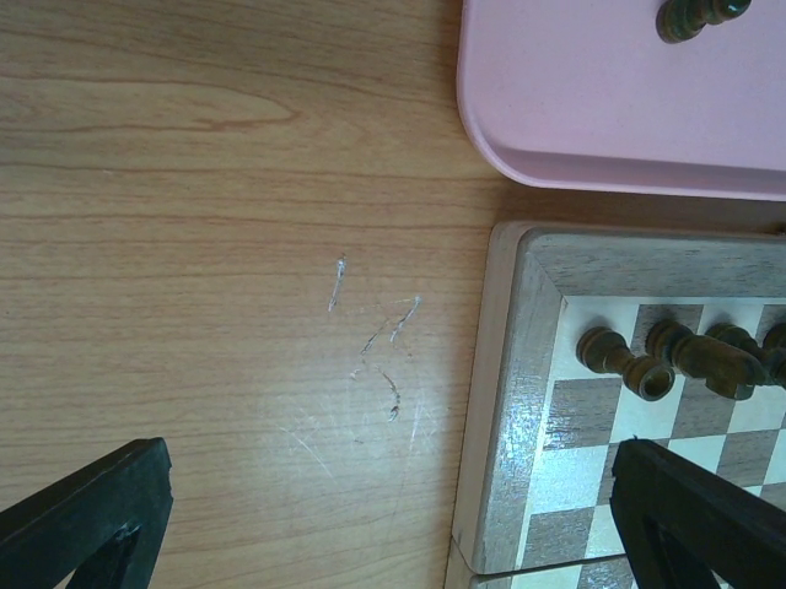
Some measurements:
Euclidean distance to the pink tray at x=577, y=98 from fingertips = 5.8 inches
